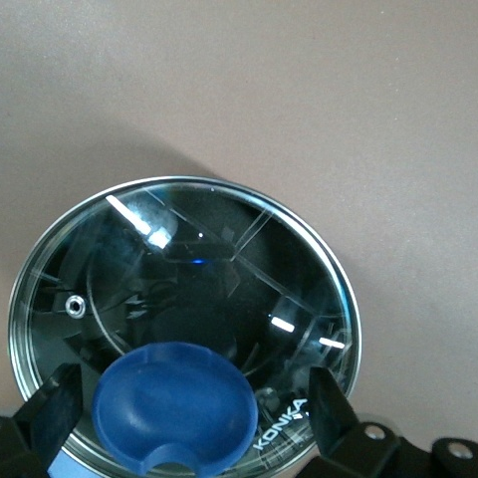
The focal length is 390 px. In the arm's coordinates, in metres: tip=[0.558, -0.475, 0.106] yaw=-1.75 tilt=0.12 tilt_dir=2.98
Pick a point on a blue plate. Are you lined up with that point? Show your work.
Blue plate: at (173, 403)
Where the gripper would land: (196, 389)
Error right in the image ≈ -0.007 m
Error up in the image ≈ 0.008 m (as if seen from straight overhead; perspective puts the point's pixel below the landing spot)
Image right, in the arm's axes = (cos(yaw), sin(yaw)) = (cos(-1.75), sin(-1.75)) = (-0.178, -0.984)
Image up, in the arm's axes = (-sin(yaw), cos(yaw)) = (0.984, -0.178)
Move = error right × image right + error up × image up = -0.007 × (-0.178, -0.984) + 0.008 × (0.984, -0.178) = (0.009, 0.005) m
Goal = tip + move = (0.558, -0.475) + (0.009, 0.005) = (0.567, -0.470) m
Length of the move = √(0.009² + 0.005²) = 0.010 m
Lined up (within 0.02 m)? 0.010 < 0.02, so yes
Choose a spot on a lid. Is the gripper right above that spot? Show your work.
Lid: at (200, 261)
Where the gripper would land: (196, 389)
Error right in the image ≈ 0.000 m
Error up in the image ≈ 0.038 m
Image right, in the arm's axes = (cos(yaw), sin(yaw)) = (cos(-1.75), sin(-1.75)) = (-0.178, -0.984)
Image up, in the arm's axes = (-sin(yaw), cos(yaw)) = (0.984, -0.178)
Move = error right × image right + error up × image up = 0.000 × (-0.178, -0.984) + 0.038 × (0.984, -0.178) = (0.037, -0.007) m
Goal = tip + move = (0.558, -0.475) + (0.037, -0.007) = (0.595, -0.482) m
Length of the move = √(0.037² + (-0.007)²) = 0.038 m
Lined up (within 0.02 m)? 0.038 ≥ 0.02, so no
